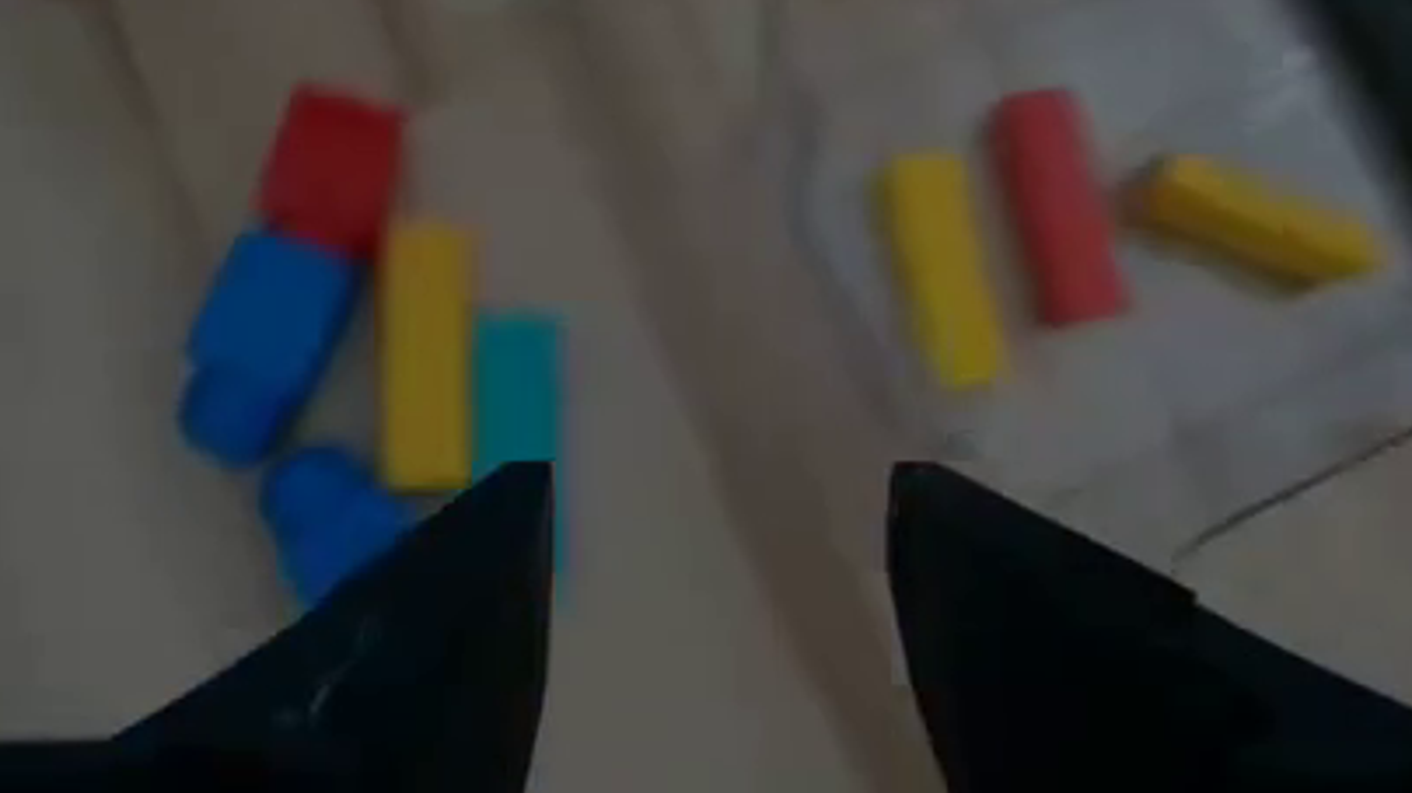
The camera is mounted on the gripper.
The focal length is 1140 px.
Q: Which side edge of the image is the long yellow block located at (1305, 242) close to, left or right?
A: right
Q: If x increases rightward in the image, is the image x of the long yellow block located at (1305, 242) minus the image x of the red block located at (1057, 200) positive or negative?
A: positive
